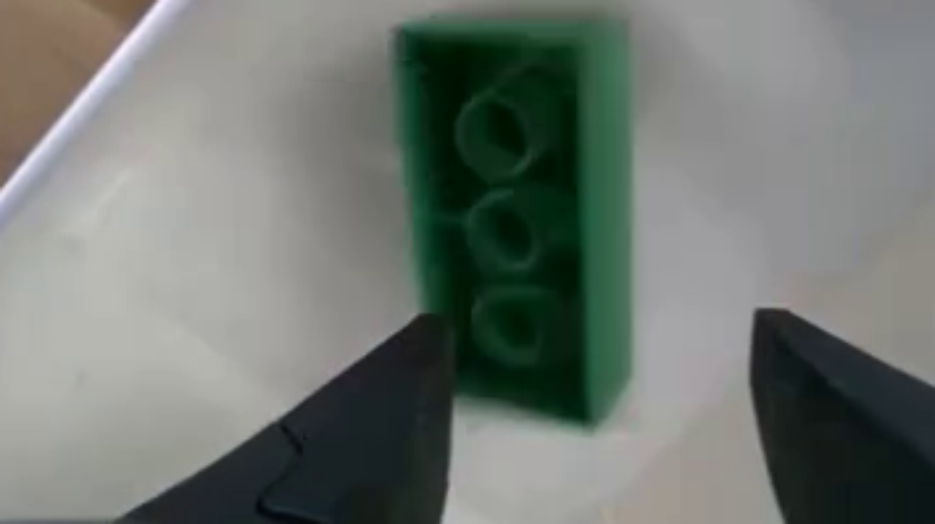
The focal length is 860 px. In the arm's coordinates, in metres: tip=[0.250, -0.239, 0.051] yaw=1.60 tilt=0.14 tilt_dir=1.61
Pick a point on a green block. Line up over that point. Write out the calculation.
Green block: at (504, 201)
Going straight down, the gripper lands at: (542, 185)
Gap right in the image ≈ -0.011 m
Gap up in the image ≈ 0.009 m
Image right, in the arm's axes = (cos(yaw), sin(yaw)) = (cos(1.60), sin(1.60)) = (-0.029, 1.000)
Image up, in the arm's axes = (-sin(yaw), cos(yaw)) = (-1.000, -0.029)
Move = gap right × image right + gap up × image up = -0.011 × (-0.029, 1.000) + 0.009 × (-1.000, -0.029) = (-0.009, -0.011) m
Target = tip + move = (0.250, -0.239) + (-0.009, -0.011) = (0.241, -0.250) m
Length of the move = √((-0.009)² + (-0.011)²) = 0.014 m
Lined up already (within 0.02 m)? 0.014 < 0.02, so yes
